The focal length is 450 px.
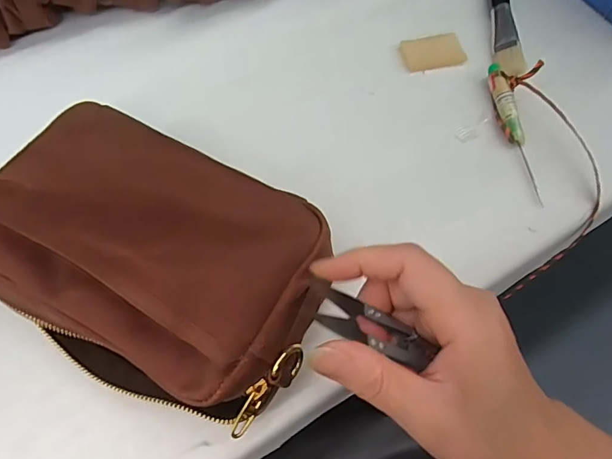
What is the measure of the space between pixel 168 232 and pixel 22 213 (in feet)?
0.263

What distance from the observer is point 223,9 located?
41.3 cm

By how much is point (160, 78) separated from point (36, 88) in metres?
0.106

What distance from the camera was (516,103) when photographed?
0.332m

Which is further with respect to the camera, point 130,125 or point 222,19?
point 222,19

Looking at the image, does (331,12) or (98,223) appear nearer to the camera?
(98,223)

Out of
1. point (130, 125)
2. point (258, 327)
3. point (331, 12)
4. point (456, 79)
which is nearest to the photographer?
point (258, 327)

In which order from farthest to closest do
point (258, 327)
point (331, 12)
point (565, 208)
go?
point (331, 12) → point (565, 208) → point (258, 327)

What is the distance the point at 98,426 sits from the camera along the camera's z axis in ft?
0.819

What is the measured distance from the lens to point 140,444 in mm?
245

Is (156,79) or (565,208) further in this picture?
(156,79)

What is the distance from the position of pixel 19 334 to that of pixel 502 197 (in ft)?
1.062

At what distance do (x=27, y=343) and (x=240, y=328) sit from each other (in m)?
0.155

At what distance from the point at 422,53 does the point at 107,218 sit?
10.93 inches

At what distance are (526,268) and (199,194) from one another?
21.8cm

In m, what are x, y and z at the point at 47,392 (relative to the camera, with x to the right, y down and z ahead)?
(-0.149, 0.094, 0.262)

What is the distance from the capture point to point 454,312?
184 millimetres

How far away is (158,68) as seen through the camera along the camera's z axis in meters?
0.393

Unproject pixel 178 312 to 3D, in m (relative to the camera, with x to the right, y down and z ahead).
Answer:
(-0.058, 0.038, 0.209)

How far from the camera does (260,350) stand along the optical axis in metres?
0.217

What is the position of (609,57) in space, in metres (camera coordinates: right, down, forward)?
(0.261, -0.147, 0.391)

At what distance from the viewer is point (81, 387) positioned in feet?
0.859

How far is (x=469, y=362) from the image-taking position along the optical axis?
183mm
